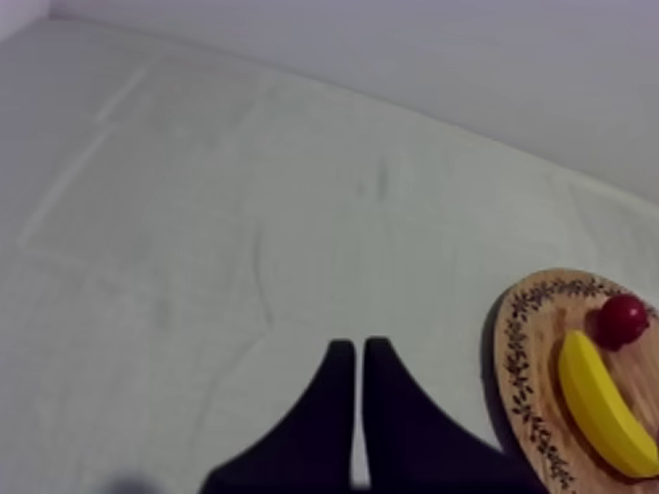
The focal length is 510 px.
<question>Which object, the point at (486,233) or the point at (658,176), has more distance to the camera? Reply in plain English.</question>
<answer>My answer is the point at (658,176).</answer>
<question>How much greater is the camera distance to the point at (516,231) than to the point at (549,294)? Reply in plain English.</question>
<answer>My estimate is 80 mm.</answer>
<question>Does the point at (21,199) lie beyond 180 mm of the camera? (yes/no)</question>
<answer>yes</answer>
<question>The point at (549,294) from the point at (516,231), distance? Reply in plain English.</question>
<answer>Best guess: 101 mm.</answer>
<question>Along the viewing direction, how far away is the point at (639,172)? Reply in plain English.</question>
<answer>Roughly 683 mm from the viewpoint.</answer>
